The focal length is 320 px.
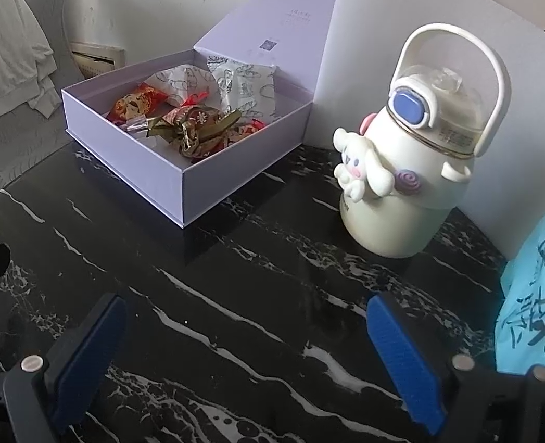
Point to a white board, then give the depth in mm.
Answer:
(380, 27), 279 mm

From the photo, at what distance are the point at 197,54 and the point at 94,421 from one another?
46.9cm

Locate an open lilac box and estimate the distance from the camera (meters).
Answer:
(140,162), 0.254 meters

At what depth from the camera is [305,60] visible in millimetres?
379

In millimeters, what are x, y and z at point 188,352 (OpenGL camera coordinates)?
(-54, -86, -192)

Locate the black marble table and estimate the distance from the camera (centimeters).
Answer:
(250, 261), 25.3 centimeters

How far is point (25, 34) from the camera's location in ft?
1.859

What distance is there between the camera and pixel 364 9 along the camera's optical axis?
0.891 feet

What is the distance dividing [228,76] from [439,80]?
0.247 m

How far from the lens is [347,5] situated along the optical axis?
0.898 feet

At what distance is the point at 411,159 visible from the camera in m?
0.203

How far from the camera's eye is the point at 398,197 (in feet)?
0.724

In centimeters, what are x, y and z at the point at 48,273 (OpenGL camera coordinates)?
(-17.3, -4.3, -20.3)

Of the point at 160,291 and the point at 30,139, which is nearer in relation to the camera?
the point at 160,291

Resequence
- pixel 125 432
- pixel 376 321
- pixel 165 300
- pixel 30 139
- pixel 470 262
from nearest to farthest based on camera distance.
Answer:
1. pixel 376 321
2. pixel 125 432
3. pixel 165 300
4. pixel 470 262
5. pixel 30 139

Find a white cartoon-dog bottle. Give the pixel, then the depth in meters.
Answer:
(406, 183), 0.205 meters

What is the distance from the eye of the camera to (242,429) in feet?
0.538

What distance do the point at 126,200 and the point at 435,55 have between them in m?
0.351

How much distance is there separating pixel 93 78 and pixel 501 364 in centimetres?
51.3

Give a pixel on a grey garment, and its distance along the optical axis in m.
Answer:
[0,53], 0.514 m

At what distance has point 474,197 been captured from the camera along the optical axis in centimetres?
33.3

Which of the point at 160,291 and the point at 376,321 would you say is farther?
the point at 160,291
